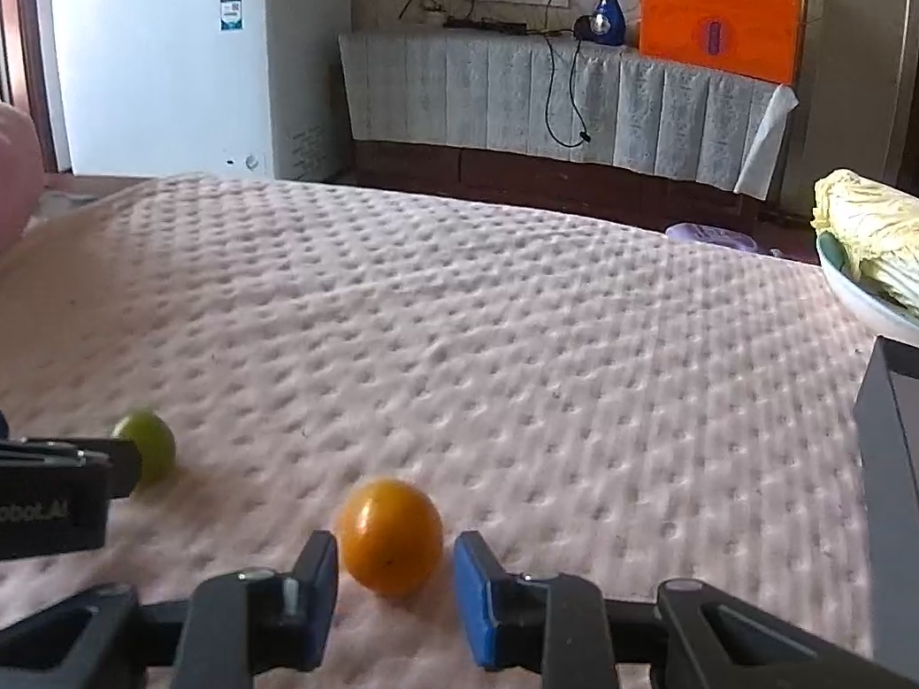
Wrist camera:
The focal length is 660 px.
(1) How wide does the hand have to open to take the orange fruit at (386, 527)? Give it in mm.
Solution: 33 mm
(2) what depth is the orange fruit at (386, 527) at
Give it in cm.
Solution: Roughly 19.0 cm.
